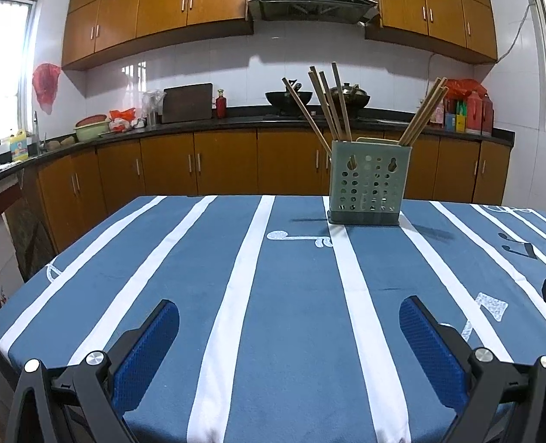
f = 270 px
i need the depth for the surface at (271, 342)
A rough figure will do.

22 cm from the camera.

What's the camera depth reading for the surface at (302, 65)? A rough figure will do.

It's roughly 181 cm from the lens.

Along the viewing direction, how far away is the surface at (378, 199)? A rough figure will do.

Estimated at 43 cm.

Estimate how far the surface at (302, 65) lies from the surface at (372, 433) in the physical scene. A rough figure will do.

Straight line: 217 cm.

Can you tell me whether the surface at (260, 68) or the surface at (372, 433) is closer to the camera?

The surface at (372, 433) is in front.

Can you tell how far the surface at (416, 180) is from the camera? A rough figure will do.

Somewhere near 156 cm.

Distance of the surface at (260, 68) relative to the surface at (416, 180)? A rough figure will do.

They're about 142 cm apart.

